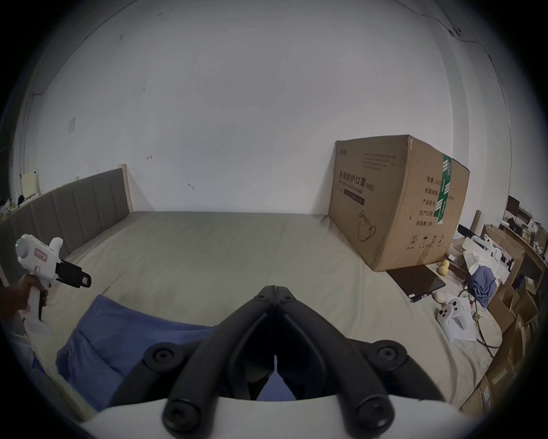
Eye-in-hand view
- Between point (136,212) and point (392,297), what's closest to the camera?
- point (392,297)
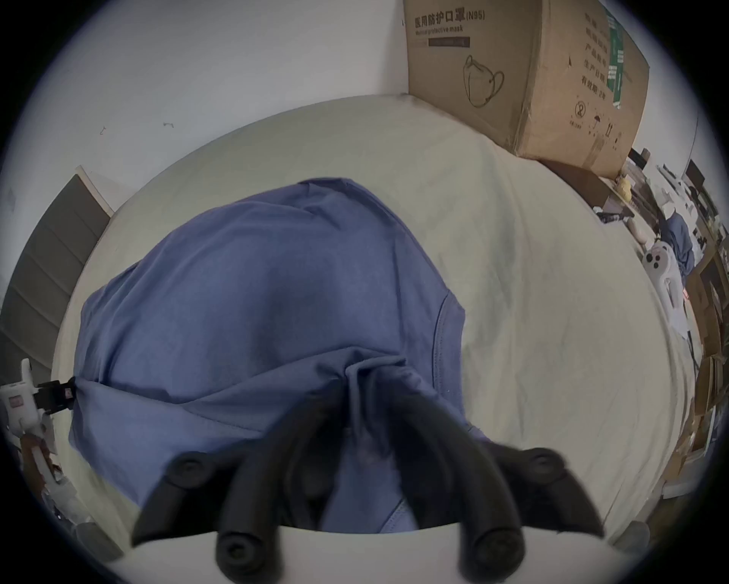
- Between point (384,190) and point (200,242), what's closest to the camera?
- point (200,242)
